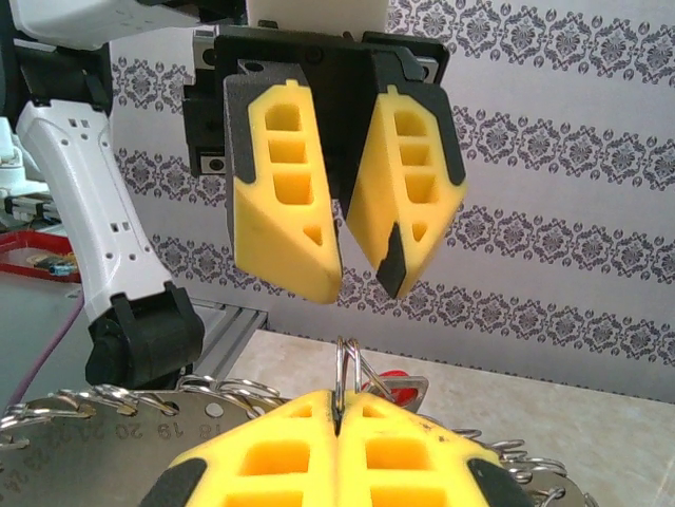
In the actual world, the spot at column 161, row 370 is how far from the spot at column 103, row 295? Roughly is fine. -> Approx. 78 millimeters
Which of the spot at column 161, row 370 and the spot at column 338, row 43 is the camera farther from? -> The spot at column 161, row 370
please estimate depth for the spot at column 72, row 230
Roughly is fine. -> Approx. 354 millimeters
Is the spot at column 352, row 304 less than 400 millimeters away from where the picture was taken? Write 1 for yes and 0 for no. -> 0
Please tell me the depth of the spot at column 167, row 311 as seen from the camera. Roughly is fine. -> Approx. 366 millimeters
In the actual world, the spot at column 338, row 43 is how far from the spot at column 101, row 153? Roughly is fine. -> Approx. 314 millimeters
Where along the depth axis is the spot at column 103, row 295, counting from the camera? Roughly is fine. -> Approx. 336 millimeters
